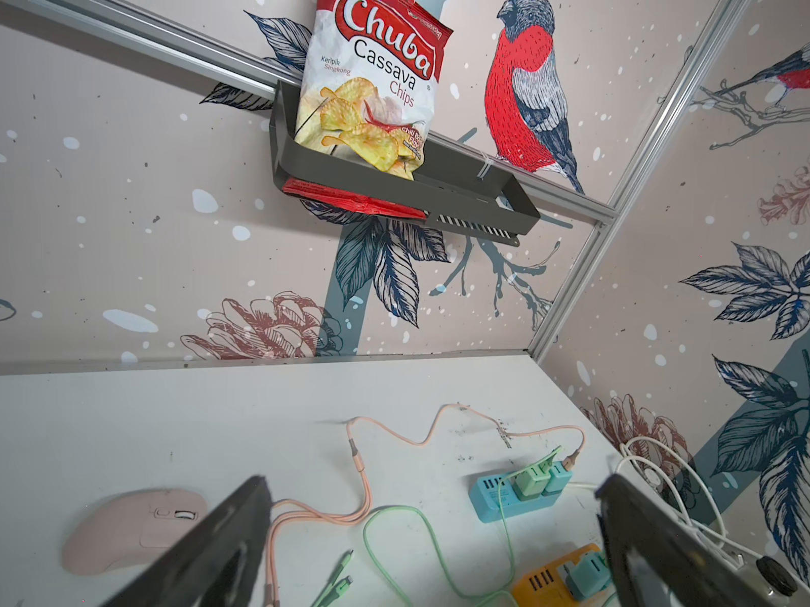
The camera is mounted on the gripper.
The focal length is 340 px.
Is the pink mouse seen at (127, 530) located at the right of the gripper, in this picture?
No.
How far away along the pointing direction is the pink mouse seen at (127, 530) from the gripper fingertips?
I'd say 5.1 in.
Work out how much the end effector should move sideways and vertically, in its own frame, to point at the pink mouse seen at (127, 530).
It's 11.3 in left and 9.4 in down in the gripper's frame.
